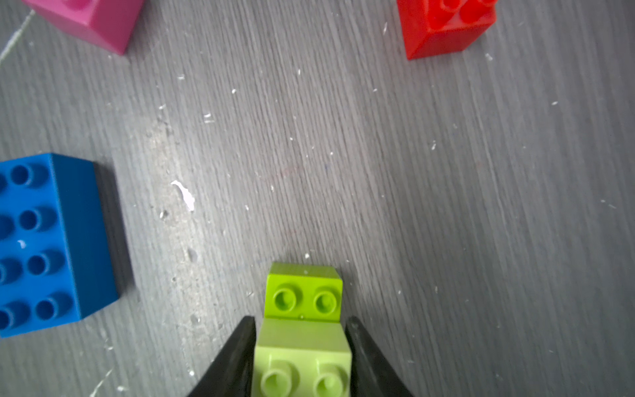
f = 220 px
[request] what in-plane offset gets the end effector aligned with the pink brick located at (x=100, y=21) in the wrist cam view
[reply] Move 8.8 centimeters left and 10.9 centimeters up to align with the pink brick located at (x=100, y=21).
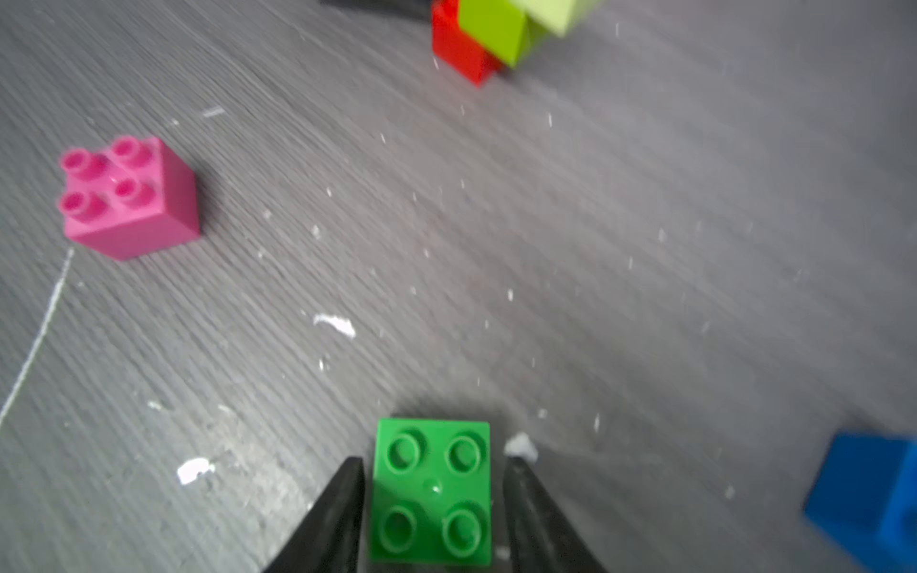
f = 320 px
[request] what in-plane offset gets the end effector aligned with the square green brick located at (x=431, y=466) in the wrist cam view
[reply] Move 0.4 centimeters left and 0.9 centimeters up to align with the square green brick located at (x=431, y=466).
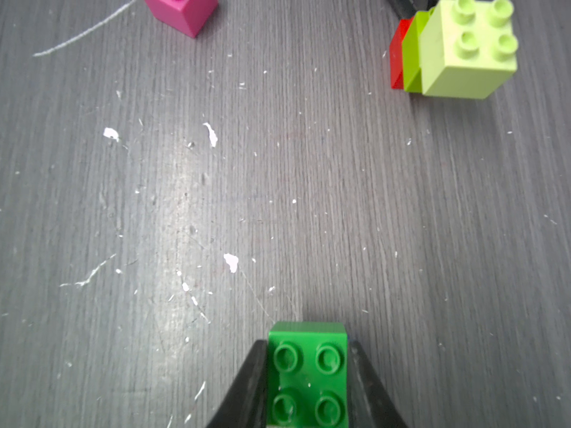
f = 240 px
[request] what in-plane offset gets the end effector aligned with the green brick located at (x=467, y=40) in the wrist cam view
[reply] Move 6.5 centimeters right and 10.5 centimeters up to align with the green brick located at (x=467, y=40).
